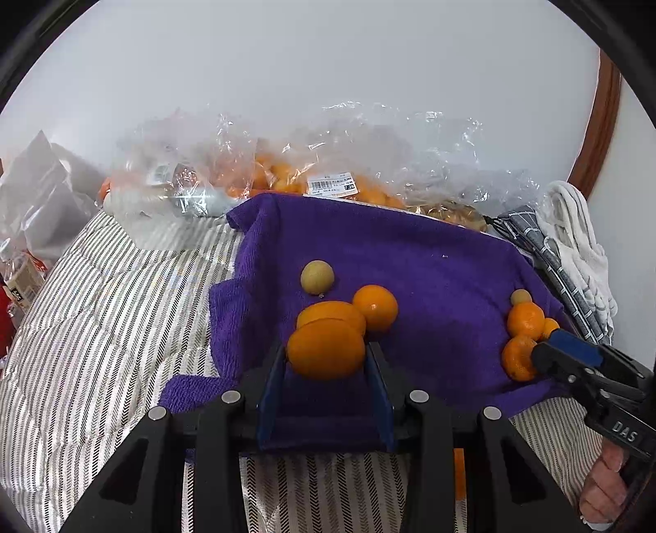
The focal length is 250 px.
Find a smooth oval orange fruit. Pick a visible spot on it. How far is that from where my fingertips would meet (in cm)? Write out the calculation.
Where the fingertips would meet: pixel (323, 350), depth ≈ 13.1 cm
Smooth oval orange fruit: pixel (345, 311), depth ≈ 14.5 cm
Ahead = object depth − fingertip depth = 14.5 − 13.1 = 1.4 cm
Right of the fingertips ≈ 1.2 cm
Down from the fingertips ≈ -1.9 cm
Total distance = √(ahead² + right² + down²) = √(1.4² + 1.2² + (-1.9)²) = 2.6 cm
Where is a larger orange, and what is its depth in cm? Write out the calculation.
Location: (379, 306)
Edges: (365, 285), (388, 328)
Span in the image = √((388 − 365)² + (328 − 285)²) = 49 px
Actual span ≈ 3.2 cm
Depth = focal length × actual span / span in the image = 250 × 3.2 / 49 = 16.3 cm
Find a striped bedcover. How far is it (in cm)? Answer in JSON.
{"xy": [117, 321], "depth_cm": 13.8}
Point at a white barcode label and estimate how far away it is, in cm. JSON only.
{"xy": [333, 185], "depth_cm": 28.8}
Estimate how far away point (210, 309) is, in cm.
12.7
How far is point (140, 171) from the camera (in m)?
0.21
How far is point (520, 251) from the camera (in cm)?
30.7
